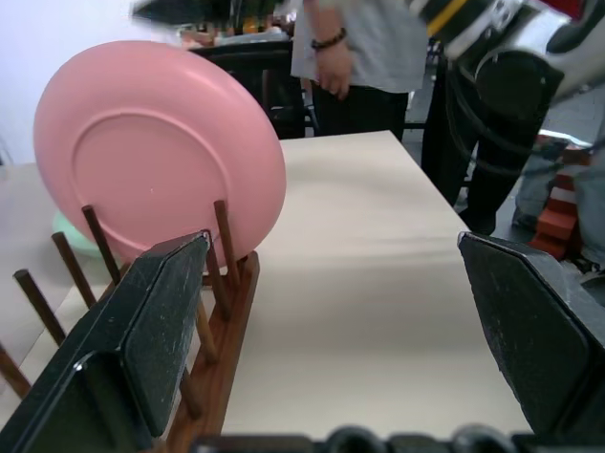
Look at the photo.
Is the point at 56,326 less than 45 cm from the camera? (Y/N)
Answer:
Y.
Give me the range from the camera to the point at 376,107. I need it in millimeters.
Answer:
About 925 mm.
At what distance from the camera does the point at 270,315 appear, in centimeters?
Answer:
About 32.7 cm.
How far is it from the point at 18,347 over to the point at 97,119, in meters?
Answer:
About 0.210 m.
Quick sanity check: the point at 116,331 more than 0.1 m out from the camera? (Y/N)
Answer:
N.
